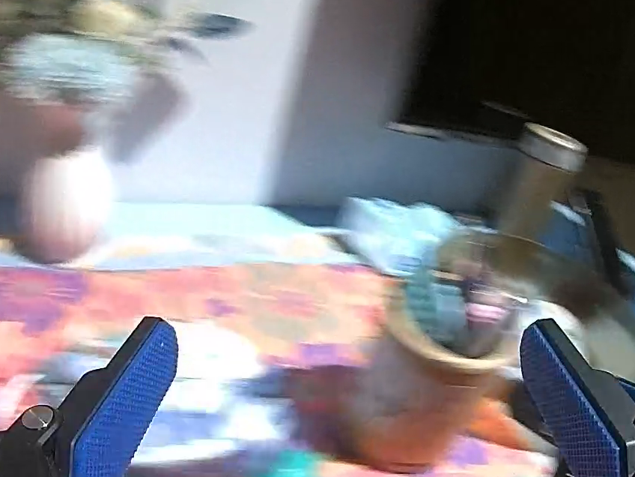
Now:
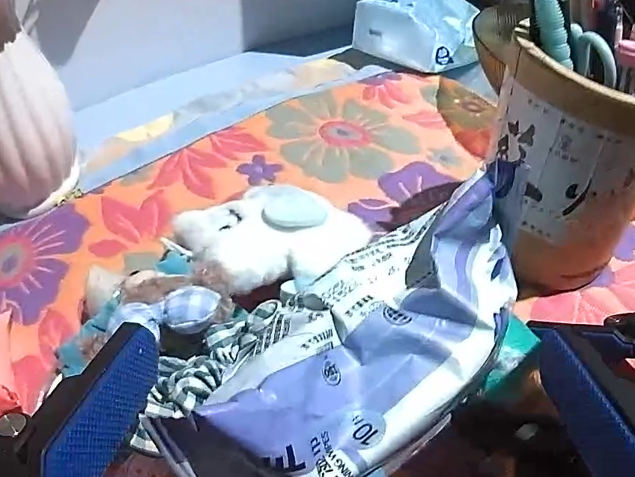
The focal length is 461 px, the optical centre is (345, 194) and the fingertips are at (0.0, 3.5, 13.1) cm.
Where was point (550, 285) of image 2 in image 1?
[381, 463]
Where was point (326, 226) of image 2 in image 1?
[221, 360]
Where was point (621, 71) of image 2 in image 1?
[469, 328]
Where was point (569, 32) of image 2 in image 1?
[438, 292]
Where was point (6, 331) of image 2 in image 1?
[11, 334]
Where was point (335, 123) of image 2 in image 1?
[290, 292]
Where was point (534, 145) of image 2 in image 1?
[382, 366]
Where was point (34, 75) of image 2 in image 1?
[92, 177]
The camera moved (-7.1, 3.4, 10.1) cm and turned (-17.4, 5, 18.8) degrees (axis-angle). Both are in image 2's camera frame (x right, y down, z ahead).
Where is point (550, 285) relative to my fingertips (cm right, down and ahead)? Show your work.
In image 1: (381, 463)
Lens distortion: significant, but it mostly cancels in the depth
Corrected for the turn = (381, 463) rotated by (17.4, -5, -18.8) degrees = (393, 284)
Disparity in x = 393 - 550 = -157 px
Pixels from centre = 393 - 345 = 48 px
Depth = (focal length × move right - pixels from centre × move ahead) / disparity = (461 × (-7.1) - 48 × 10.1) / (-157) = (-3273.1 - 484.8) / (-157) = -3757.9 / (-157) = 23.9 cm
Right of the camera ≈ 11.6 cm
Down from the camera ≈ 5.1 cm
From the fingertips = (right, down, depth) - fingertips = (11.6, 5.1, 23.9) - (0.0, 3.5, 13.1) = (11.6, 1.6, 10.8) cm
Would closing now pinch that exact spot? no
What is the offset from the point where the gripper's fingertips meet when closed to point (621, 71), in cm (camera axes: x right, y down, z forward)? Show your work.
In image 1: (469, 328)
Lens distortion: too large to triangulate
Estimated depth ≈ 19.0 cm
Right of the camera ≈ 13.5 cm
Down from the camera ≈ -6.0 cm
From the fingertips = (right, down, depth) - fingertips = (13.5, -6.0, 19.0) - (0.0, 3.5, 13.1) = (13.5, -9.5, 5.9) cm
Would closing now pinch that exact spot? no
